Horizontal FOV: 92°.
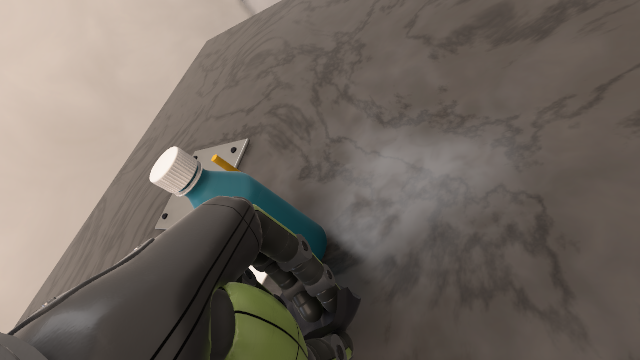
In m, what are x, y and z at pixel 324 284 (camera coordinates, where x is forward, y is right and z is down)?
(0.176, 0.003, 0.060)

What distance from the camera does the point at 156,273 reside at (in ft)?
0.265

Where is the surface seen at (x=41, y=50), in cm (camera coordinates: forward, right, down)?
(112.2, -101.4, -47.2)

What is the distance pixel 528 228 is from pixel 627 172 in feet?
0.241

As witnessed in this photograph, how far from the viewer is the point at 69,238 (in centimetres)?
119.3

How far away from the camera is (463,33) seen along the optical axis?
1.251 feet

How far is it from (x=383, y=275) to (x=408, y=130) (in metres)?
0.166

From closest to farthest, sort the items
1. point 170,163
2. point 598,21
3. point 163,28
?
point 170,163
point 598,21
point 163,28

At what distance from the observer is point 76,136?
120.3 centimetres

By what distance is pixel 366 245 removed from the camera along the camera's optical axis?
307 mm

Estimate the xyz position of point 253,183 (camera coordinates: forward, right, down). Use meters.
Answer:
(0.266, -0.057, 0.003)

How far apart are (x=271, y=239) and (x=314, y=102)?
38.1 centimetres

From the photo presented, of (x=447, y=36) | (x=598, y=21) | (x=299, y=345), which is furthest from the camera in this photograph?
(x=447, y=36)

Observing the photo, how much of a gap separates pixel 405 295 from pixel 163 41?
63.44 inches

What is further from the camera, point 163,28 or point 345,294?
point 163,28

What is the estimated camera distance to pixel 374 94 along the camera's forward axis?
0.421 m

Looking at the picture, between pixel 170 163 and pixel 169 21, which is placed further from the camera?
pixel 169 21

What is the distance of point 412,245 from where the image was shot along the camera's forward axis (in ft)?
0.918

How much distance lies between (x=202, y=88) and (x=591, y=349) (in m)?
0.928

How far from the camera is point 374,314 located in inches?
10.54

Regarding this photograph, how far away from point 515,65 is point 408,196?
0.569 feet

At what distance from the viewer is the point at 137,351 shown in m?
0.064

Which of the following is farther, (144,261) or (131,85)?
(131,85)
